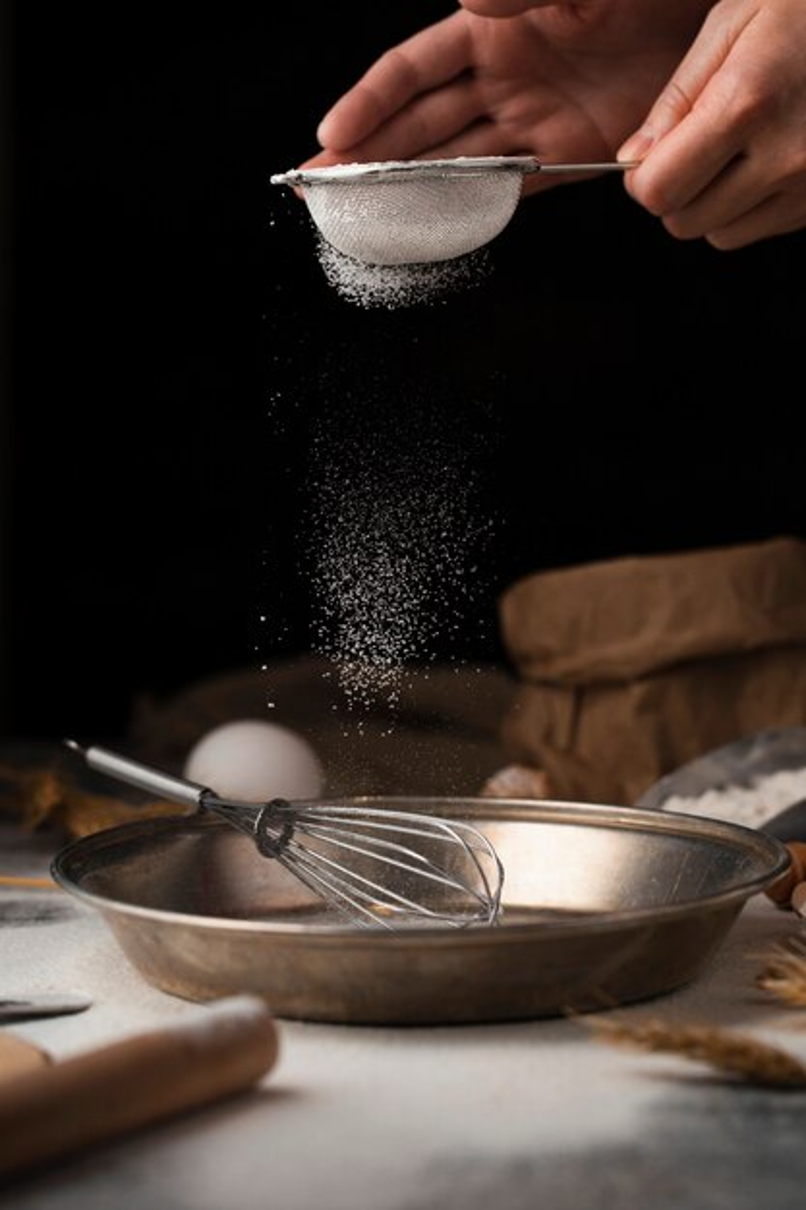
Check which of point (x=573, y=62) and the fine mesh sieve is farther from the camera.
My answer is point (x=573, y=62).
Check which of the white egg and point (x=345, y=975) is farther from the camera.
My answer is the white egg.
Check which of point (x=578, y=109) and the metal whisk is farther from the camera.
My answer is point (x=578, y=109).
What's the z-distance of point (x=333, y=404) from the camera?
Estimated at 110.7 cm.
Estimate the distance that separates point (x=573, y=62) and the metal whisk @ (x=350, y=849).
Close to 36.9 cm.
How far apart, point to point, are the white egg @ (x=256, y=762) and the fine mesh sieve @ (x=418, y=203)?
Around 27.0 cm, point to point.
